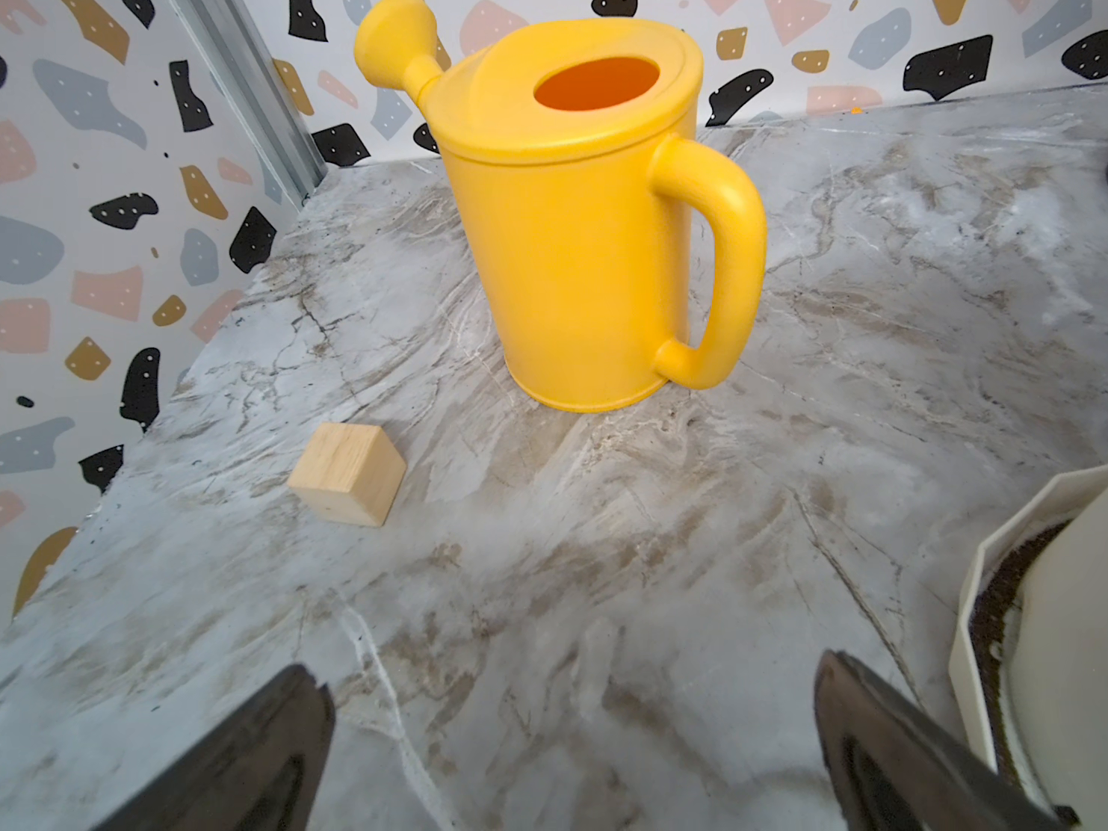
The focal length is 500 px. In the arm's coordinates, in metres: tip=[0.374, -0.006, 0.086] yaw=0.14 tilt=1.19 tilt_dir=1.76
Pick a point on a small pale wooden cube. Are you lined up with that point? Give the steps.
Small pale wooden cube: pixel (347, 483)
Spot straight below the gripper: (606, 757)
Offset right in the picture ~ -0.095 m
Offset up in the picture ~ 0.082 m
Picture right, in the arm's axes = (cos(yaw), sin(yaw)) = (cos(0.14), sin(0.14)) = (0.990, 0.140)
Picture up, in the arm's axes = (-sin(yaw), cos(yaw)) = (-0.140, 0.990)
Move = offset right * picture right + offset up * picture up = -0.095 * (0.990, 0.140) + 0.082 * (-0.140, 0.990) = (-0.106, 0.068) m
Goal = tip + move = (0.374, -0.006) + (-0.106, 0.068) = (0.268, 0.062) m
Length of the move = sqrt((-0.106)**2 + 0.068**2) = 0.126 m
Lined up (within 0.02 m)? 0.126 >= 0.02, so no
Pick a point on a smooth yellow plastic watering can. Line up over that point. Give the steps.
Smooth yellow plastic watering can: pixel (577, 245)
Spot straight below the gripper: (606, 757)
Offset right in the picture ~ 0.004 m
Offset up in the picture ~ 0.126 m
Picture right, in the arm's axes = (cos(yaw), sin(yaw)) = (cos(0.14), sin(0.14)) = (0.990, 0.140)
Picture up, in the arm's axes = (-sin(yaw), cos(yaw)) = (-0.140, 0.990)
Move = offset right * picture right + offset up * picture up = 0.004 * (0.990, 0.140) + 0.126 * (-0.140, 0.990) = (-0.014, 0.125) m
Goal = tip + move = (0.374, -0.006) + (-0.014, 0.125) = (0.360, 0.119) m
Length of the move = sqrt((-0.014)**2 + 0.125**2) = 0.126 m
Lined up before the move (within 0.02 m)? 0.126 >= 0.02, so no
